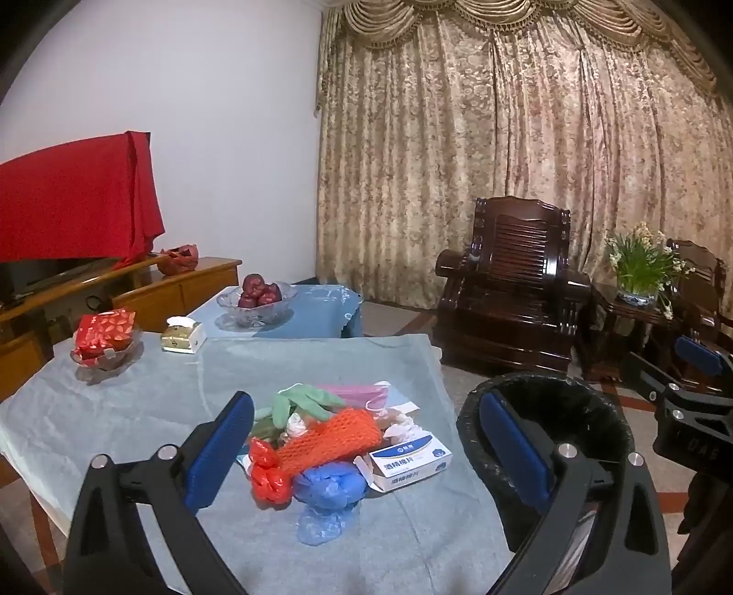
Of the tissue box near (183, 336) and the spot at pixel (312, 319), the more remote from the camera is the spot at pixel (312, 319).
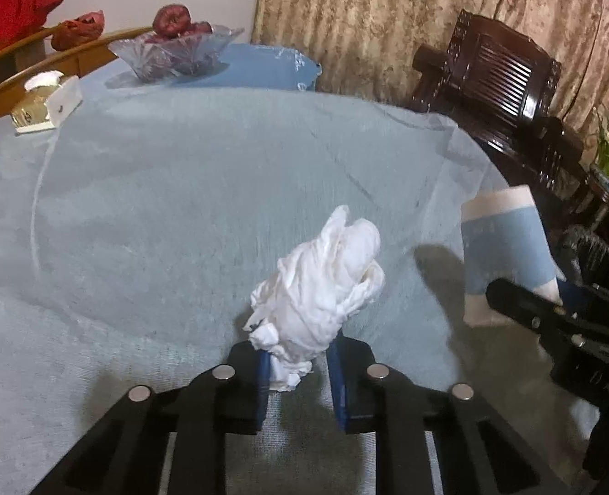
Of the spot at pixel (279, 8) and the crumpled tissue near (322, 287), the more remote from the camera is the spot at pixel (279, 8).
